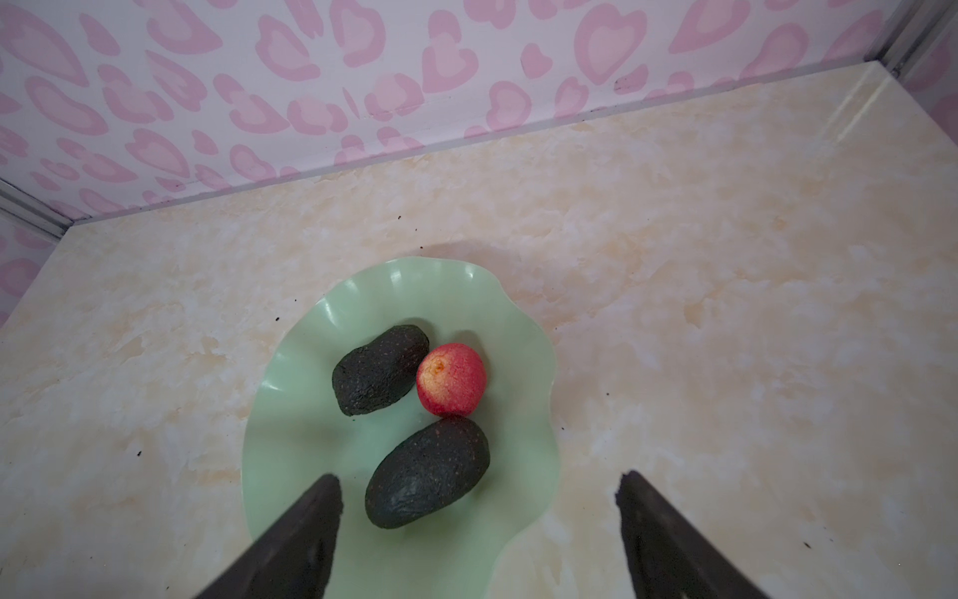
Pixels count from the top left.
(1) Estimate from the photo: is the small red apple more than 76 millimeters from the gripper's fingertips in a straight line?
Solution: Yes
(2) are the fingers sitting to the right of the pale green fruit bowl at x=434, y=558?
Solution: Yes
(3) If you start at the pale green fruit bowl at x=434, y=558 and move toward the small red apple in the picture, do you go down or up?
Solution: up
